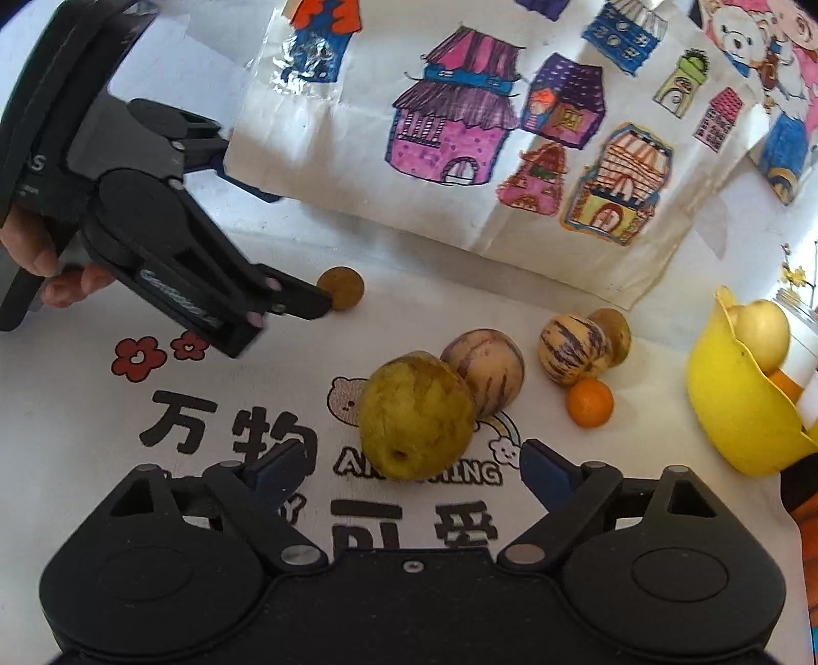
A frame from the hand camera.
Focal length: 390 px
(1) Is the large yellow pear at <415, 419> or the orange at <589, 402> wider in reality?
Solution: The large yellow pear.
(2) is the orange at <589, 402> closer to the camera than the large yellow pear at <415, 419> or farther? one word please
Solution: Farther.
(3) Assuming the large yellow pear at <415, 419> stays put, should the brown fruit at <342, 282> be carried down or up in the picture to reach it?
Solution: Down.
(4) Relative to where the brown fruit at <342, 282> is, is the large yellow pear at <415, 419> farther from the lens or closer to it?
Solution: Closer.
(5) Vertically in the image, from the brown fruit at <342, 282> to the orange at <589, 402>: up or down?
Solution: Down.
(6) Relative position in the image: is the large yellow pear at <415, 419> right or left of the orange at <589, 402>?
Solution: Left.
